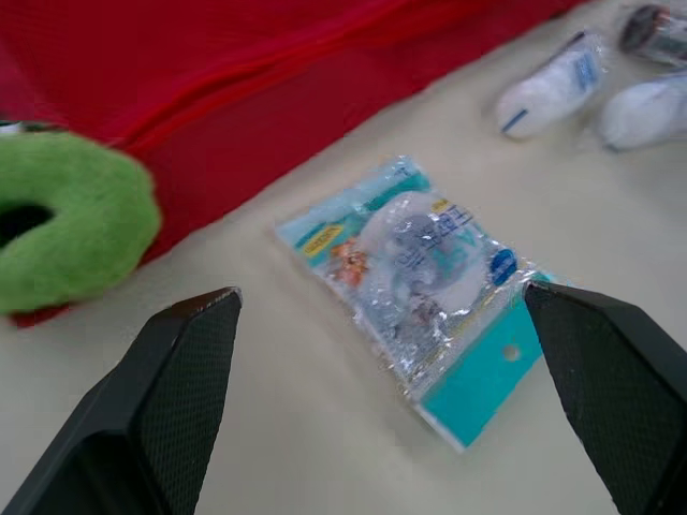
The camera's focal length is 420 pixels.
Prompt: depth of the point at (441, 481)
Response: about 13.6 centimeters

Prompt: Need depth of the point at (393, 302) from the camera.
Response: about 16.1 centimeters

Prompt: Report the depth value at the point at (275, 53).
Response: about 19.4 centimeters

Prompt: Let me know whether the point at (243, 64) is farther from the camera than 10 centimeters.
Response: yes

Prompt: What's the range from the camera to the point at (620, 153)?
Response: about 23.4 centimeters

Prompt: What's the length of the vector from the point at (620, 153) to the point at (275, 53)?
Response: about 19.5 centimeters

